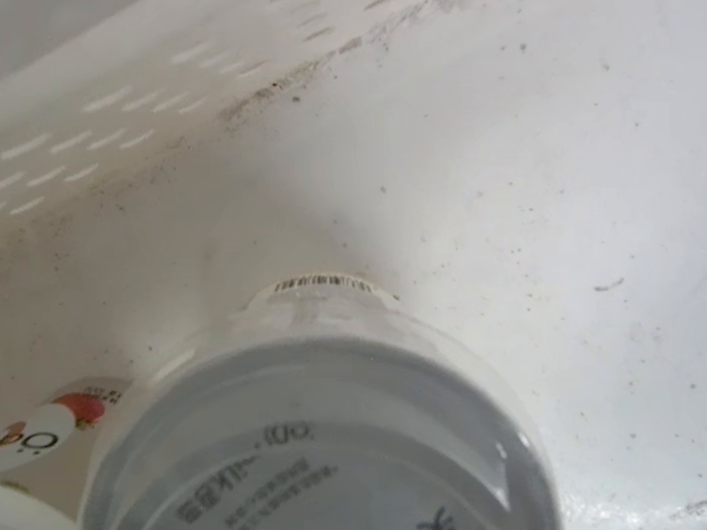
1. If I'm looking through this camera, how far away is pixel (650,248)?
165 millimeters
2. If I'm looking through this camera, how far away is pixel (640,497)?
180 millimeters
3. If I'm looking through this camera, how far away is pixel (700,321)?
169 millimeters
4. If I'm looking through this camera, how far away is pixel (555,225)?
164 millimeters
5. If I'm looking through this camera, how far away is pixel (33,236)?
166 millimeters
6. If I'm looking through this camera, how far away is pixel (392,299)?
168 millimeters
